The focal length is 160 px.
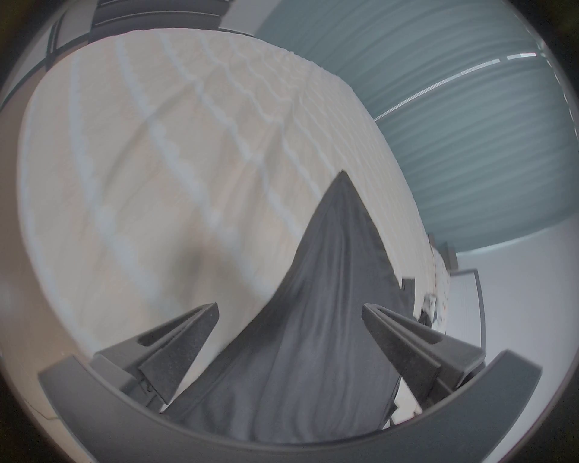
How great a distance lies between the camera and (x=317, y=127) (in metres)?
0.29

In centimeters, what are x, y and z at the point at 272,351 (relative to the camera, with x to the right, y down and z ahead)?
(-1.5, 11.2, 12.6)

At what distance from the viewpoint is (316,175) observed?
24.0 cm

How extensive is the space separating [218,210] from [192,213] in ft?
0.08

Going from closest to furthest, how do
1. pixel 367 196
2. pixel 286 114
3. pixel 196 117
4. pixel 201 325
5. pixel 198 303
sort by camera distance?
pixel 201 325 < pixel 198 303 < pixel 196 117 < pixel 286 114 < pixel 367 196

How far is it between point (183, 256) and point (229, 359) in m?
0.09

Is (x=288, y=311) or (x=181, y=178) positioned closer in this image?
(x=181, y=178)

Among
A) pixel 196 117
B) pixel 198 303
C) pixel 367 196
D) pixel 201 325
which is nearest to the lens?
pixel 201 325

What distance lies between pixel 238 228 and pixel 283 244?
0.177 ft

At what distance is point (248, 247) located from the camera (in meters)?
0.14

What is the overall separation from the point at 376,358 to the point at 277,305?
0.950 feet

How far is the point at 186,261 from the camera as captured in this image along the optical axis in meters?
0.11

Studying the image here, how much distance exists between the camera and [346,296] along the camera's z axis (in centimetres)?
21.3

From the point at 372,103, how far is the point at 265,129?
146.1cm

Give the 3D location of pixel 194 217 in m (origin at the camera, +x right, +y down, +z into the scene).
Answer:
(-0.078, -0.011, 0.118)

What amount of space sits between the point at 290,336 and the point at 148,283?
136 mm

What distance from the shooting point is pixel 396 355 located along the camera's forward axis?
5.1cm

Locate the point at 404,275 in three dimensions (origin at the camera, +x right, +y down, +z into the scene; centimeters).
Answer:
(37.7, 14.2, 43.1)

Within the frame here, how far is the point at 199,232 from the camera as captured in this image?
0.388ft

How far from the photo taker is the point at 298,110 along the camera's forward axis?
0.27 meters

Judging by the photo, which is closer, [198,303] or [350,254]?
[198,303]

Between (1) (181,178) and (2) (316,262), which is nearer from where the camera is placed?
(1) (181,178)

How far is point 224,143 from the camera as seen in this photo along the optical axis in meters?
0.15
